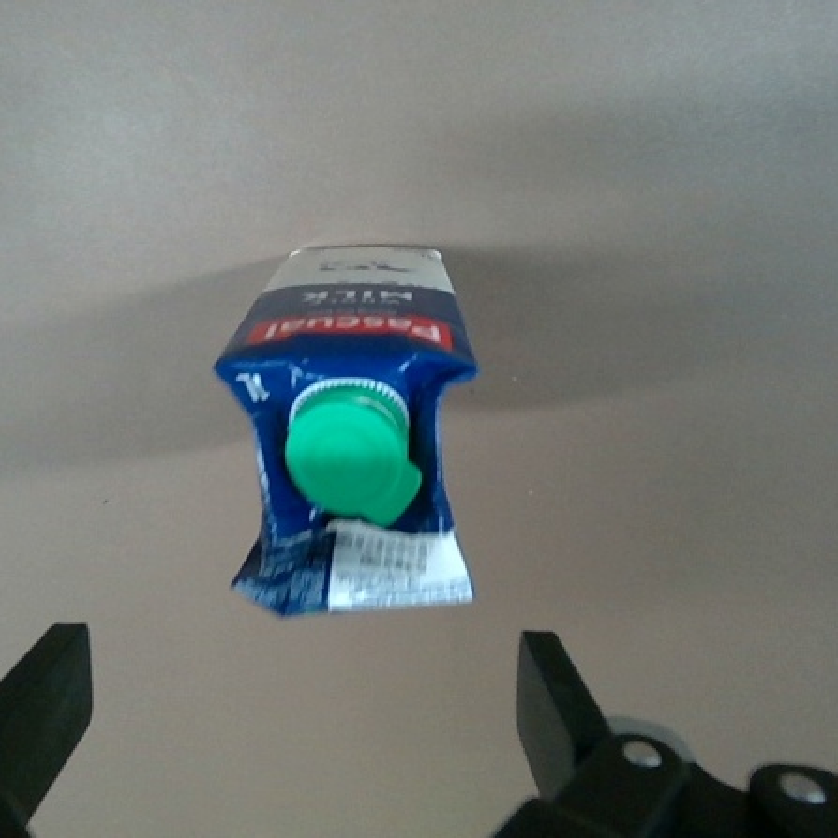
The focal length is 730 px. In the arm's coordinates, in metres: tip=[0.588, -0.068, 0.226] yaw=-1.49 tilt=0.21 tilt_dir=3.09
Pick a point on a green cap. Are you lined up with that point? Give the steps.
Green cap: pixel (351, 467)
Going straight down, the gripper lands at: (314, 597)
Offset right in the image ≈ 0.010 m
Offset up in the image ≈ 0.038 m
Image right, in the arm's axes = (cos(yaw), sin(yaw)) = (cos(-1.49), sin(-1.49)) = (0.081, -0.997)
Image up, in the arm's axes = (-sin(yaw), cos(yaw)) = (0.997, 0.081)
Move = offset right * image right + offset up * image up = 0.010 * (0.081, -0.997) + 0.038 * (0.997, 0.081) = (0.039, -0.007) m
Target = tip + move = (0.588, -0.068) + (0.039, -0.007) = (0.627, -0.075) m
Length of the move = sqrt(0.039^2 + (-0.007)^2) = 0.040 m
Lined up (within 0.02 m)? 0.040 >= 0.02, so no
